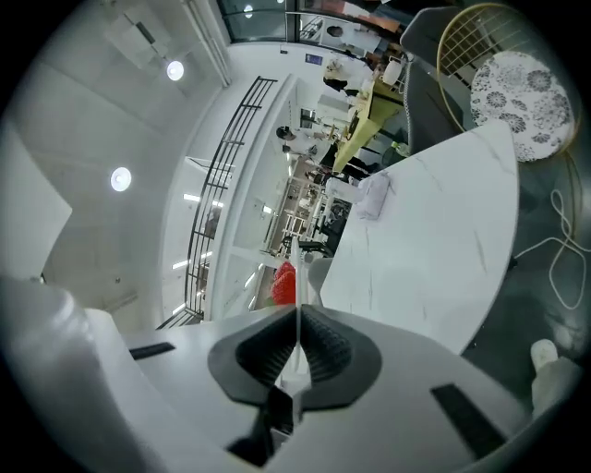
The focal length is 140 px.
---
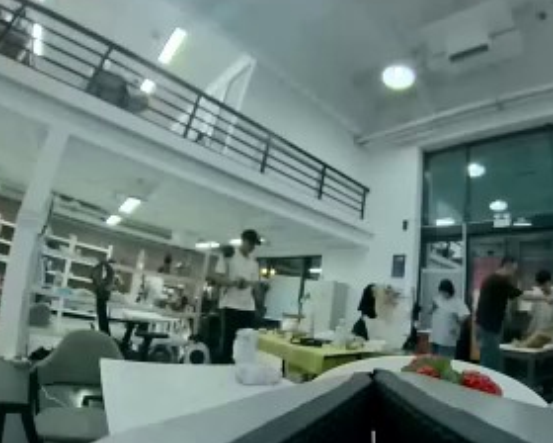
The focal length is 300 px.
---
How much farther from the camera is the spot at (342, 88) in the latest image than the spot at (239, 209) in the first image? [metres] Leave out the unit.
3.06
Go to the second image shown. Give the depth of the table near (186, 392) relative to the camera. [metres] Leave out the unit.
0.96
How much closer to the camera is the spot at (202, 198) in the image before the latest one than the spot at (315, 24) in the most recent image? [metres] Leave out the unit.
1.54
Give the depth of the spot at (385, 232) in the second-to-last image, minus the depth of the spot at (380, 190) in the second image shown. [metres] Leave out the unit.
-6.22
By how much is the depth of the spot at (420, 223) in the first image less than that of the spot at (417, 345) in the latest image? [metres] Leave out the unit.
4.45
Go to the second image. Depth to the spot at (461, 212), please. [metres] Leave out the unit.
5.21
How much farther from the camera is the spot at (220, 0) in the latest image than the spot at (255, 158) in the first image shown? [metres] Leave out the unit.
1.35
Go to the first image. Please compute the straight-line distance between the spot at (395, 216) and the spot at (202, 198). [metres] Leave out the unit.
4.50
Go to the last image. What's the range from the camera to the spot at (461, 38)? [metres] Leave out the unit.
3.63
